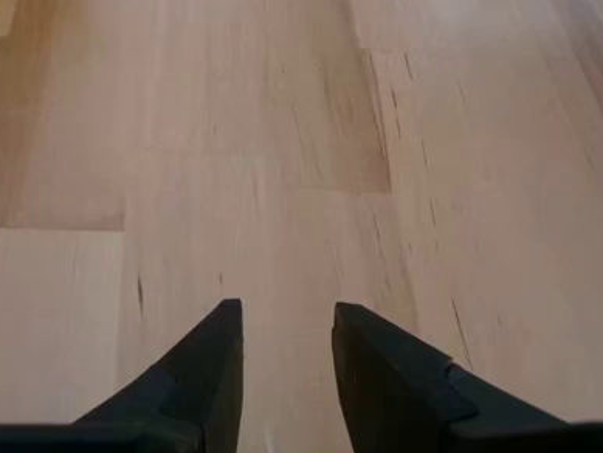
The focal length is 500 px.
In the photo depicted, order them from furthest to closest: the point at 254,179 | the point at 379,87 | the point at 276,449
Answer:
the point at 379,87, the point at 254,179, the point at 276,449

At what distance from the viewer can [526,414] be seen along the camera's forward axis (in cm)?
6.4

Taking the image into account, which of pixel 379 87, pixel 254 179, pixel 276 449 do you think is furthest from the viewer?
pixel 379 87

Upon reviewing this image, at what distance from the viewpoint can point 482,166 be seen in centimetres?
20.7

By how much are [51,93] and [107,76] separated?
0.069 feet

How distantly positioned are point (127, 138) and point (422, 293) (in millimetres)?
112

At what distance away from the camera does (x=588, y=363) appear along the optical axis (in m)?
0.176

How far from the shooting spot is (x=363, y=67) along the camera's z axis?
215mm

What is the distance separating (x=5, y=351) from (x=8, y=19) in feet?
0.416

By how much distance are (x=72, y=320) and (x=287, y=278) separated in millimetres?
65

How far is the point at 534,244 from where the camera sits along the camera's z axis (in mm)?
194

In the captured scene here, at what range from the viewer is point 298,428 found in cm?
13.9

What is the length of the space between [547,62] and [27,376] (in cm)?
25.4

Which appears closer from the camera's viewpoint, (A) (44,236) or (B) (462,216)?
(A) (44,236)

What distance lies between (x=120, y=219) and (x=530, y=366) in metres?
0.140

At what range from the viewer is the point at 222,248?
158mm

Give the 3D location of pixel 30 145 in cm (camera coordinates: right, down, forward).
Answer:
(-8.9, -2.7, 15.6)

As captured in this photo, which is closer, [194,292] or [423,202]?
[194,292]

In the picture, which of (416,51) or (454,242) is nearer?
(454,242)

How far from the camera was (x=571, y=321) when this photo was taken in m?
0.182

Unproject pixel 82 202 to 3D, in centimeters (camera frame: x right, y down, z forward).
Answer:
(-6.9, -0.8, 15.2)

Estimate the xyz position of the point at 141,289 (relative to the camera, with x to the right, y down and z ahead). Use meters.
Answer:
(-0.047, 0.019, 0.144)

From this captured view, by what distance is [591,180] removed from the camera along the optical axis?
0.219 metres
